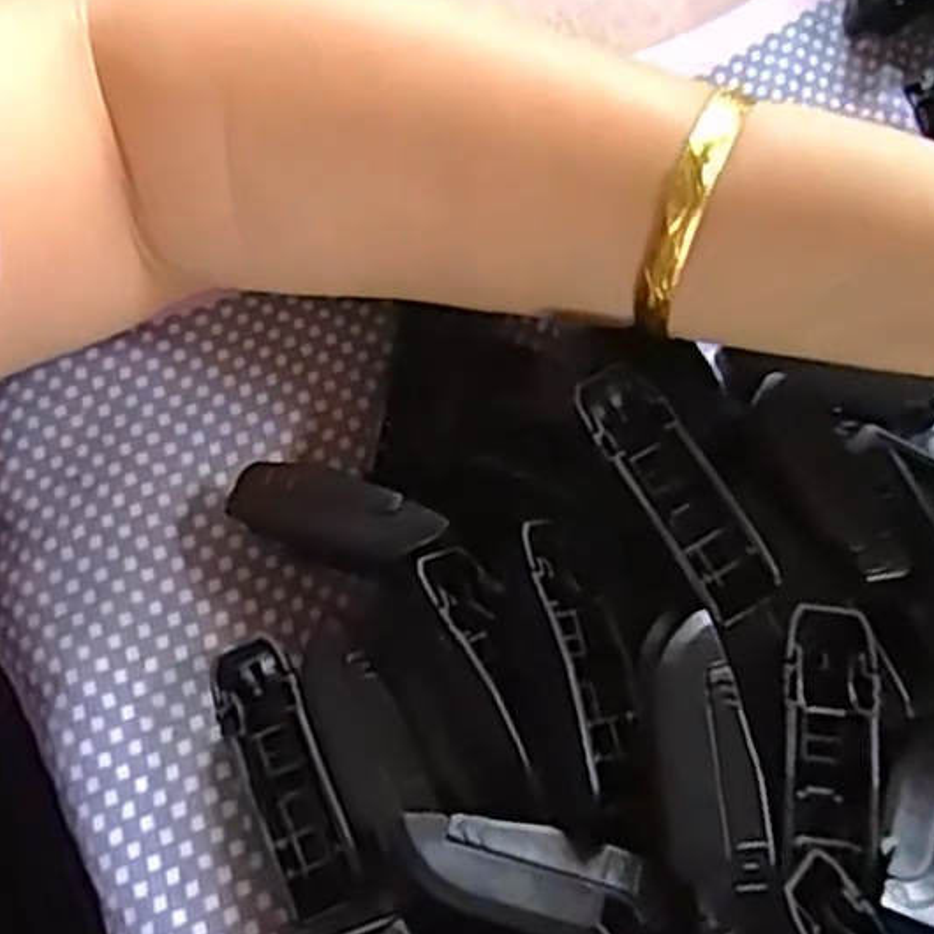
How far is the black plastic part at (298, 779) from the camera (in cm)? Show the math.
Edge pixels: (239, 645), (334, 912)
Real size ≈ 5.9 cm
Size in pixels = √((334 - 239)² + (912 - 645)²) = 283 px
Focal length ≈ 1120 px
Depth = focal length × real size / size in pixels = 1120 × 5.9 / 283 = 23.3 cm
